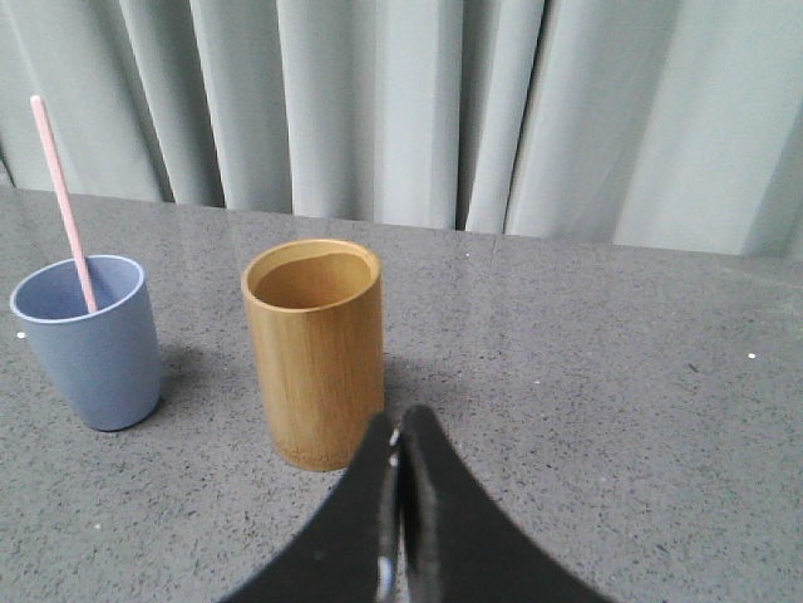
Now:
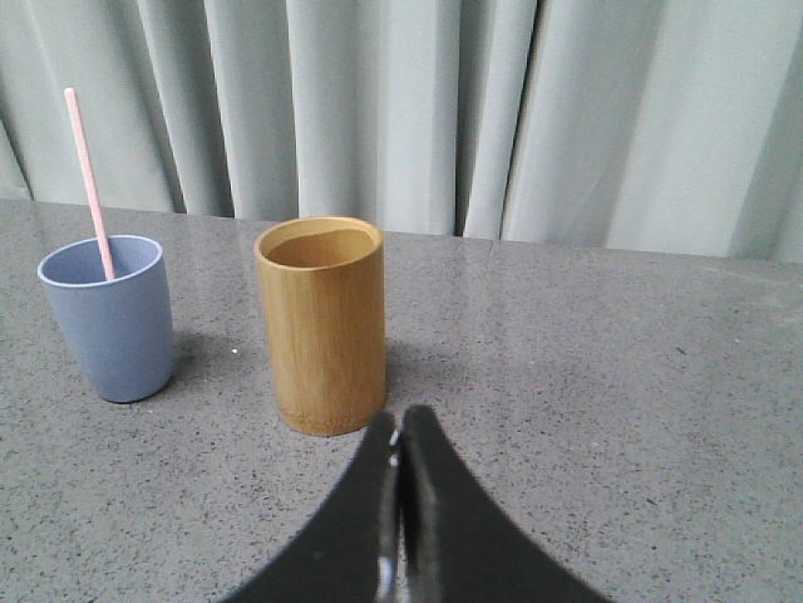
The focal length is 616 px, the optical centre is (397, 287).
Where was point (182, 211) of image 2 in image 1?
[170, 200]
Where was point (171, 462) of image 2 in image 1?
[160, 502]
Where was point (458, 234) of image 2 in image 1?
[460, 227]
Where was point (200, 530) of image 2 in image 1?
[190, 583]
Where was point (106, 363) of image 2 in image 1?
[88, 395]
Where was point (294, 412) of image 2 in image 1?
[288, 447]
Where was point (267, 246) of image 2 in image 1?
[256, 277]
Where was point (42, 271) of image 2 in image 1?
[15, 303]
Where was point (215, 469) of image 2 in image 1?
[205, 510]
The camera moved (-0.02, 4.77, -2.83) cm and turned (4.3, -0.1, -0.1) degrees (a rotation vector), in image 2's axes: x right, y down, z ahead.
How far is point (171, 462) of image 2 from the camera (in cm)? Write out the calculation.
Same point in image 1: (160, 502)
Lens distortion: small
With the camera's turn undone = (160, 502) rotated by (-4.3, 0.1, 0.1) degrees = (154, 555)
Shift in y = 555 − 462 = 93 px
Pixels from centre = 555 − 287 = 268 px
Depth = (focal length × move down − pixels from centre × move ahead) / shift = (616 × 4.77 − 268 × (-2.83)) / 93 = (2938.32 − (-758.44)) / 93 = 3696.76 / 93 = 39.8 cm
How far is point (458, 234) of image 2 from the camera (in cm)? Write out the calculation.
Same point in image 1: (460, 227)
Lens distortion: small
With the camera's turn undone = (460, 227) rotated by (-4.3, 0.1, 0.1) degrees = (461, 274)
Shift in y = 274 − 234 = 40 px
Pixels from centre = 274 − 287 = -13 px
Depth = (focal length × move down − pixels from centre × move ahead) / shift = (616 × 4.77 − (-13) × (-2.83)) / 40 = (2938.32 − 36.79) / 40 = 2901.53 / 40 = 72.5 cm
